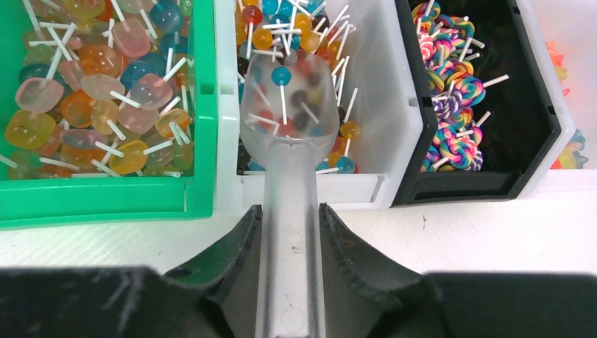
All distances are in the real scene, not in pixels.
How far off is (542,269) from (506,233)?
0.046 metres

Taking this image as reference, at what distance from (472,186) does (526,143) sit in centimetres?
5.4

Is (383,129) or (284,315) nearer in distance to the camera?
(284,315)

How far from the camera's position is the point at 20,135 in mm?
169

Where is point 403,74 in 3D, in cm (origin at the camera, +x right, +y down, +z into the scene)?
(6.5, -5.9, 19.9)

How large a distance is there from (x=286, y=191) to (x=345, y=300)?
82 millimetres

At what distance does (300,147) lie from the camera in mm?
160

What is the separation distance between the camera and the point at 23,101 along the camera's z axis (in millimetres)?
171

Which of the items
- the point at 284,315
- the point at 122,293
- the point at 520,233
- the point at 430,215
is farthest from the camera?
the point at 520,233

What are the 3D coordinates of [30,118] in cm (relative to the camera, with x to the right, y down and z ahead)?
(-14.7, -2.8, 17.1)

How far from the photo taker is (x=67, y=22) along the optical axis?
0.195 m

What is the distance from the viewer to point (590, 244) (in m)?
0.310

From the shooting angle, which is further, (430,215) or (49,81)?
(430,215)

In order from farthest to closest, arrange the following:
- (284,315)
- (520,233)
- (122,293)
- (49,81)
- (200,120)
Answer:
(520,233) > (49,81) > (200,120) > (284,315) > (122,293)

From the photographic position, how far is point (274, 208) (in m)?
0.138

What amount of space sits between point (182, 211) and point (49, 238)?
83 mm

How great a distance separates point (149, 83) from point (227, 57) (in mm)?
60

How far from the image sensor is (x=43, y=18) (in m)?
0.189

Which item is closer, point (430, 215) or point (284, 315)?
point (284, 315)

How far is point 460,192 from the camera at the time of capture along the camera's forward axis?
243 mm

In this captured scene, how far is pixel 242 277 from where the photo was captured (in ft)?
0.250

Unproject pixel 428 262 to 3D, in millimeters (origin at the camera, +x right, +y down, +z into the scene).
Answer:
(103, 75, 252)

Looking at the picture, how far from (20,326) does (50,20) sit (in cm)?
23.0
